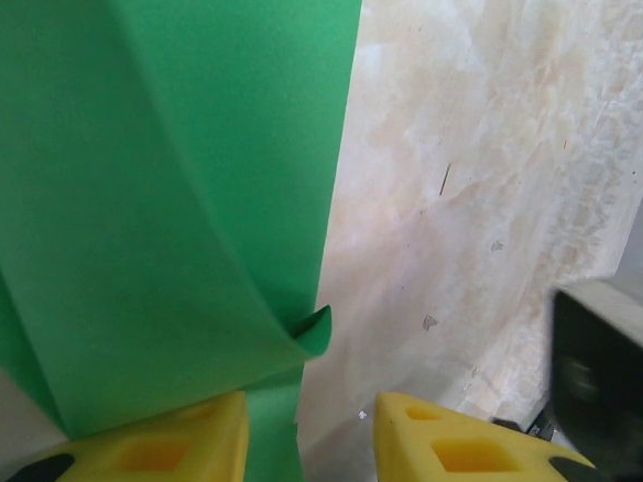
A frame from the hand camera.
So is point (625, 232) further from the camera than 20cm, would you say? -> yes
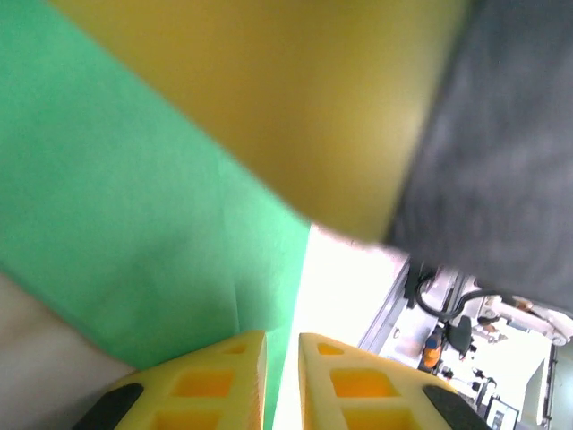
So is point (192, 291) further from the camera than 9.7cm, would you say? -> no
